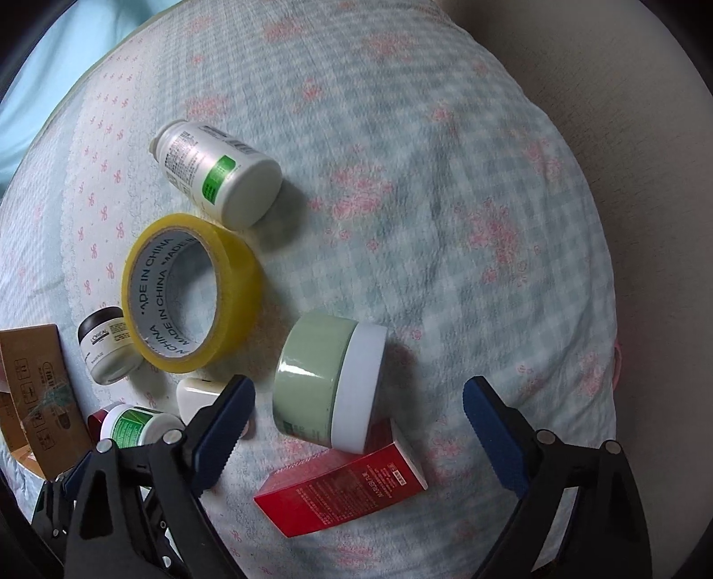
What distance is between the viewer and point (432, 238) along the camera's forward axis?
0.520 feet

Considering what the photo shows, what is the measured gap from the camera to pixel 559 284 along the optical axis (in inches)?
6.22

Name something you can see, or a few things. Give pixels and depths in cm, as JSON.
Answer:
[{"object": "red carton", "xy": [342, 485], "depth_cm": 13.3}, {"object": "white bottle", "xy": [219, 173], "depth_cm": 12.0}, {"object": "tape roll", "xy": [196, 295], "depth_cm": 17.0}, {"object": "earbud case", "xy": [196, 395], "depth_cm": 16.0}]

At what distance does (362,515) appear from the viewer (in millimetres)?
132

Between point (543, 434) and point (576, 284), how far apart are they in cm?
15.2

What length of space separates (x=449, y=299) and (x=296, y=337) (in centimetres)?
9.4

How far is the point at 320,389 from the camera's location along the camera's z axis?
0.359 feet

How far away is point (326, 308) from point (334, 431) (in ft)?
0.254

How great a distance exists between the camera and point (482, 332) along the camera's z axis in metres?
0.161

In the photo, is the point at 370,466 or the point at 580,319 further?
the point at 580,319

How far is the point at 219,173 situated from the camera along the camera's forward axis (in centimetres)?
12.0

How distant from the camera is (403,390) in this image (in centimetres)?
16.5

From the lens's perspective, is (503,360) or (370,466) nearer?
(370,466)

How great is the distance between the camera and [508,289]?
0.159m

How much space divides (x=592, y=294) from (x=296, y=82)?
28.8 centimetres

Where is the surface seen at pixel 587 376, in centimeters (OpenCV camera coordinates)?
(19.2, 5.9, 16.2)

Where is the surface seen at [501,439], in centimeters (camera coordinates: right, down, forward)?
(4.7, 4.4, 7.3)
